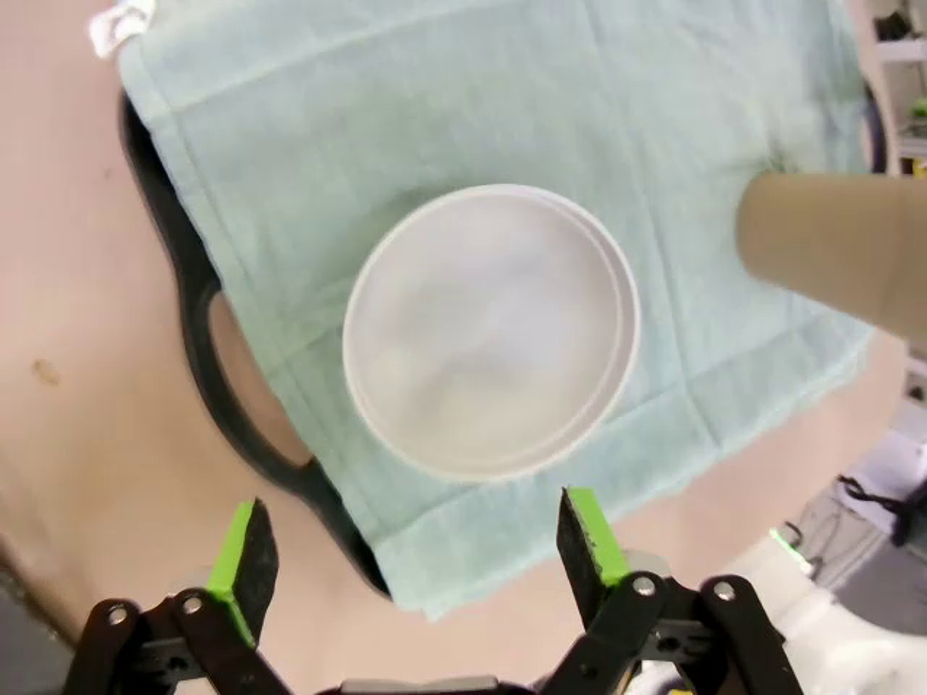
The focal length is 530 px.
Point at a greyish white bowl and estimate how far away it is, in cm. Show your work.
Pixel: (493, 326)
Opposite edges: (389, 232), (590, 432)
Size in the image = sqrt((590 - 389)^2 + (432 - 232)^2) = 284 px
Actual size: about 11.2 cm
Distance from the camera = focal length * actual size / size in the image = 530 * 11.2 / 284 = 20.9 cm
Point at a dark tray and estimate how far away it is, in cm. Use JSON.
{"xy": [213, 367], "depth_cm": 18.7}
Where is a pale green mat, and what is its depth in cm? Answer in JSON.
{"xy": [436, 131], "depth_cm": 20.3}
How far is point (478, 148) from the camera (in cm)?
21.1
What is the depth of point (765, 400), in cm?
29.1
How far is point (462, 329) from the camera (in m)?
0.221
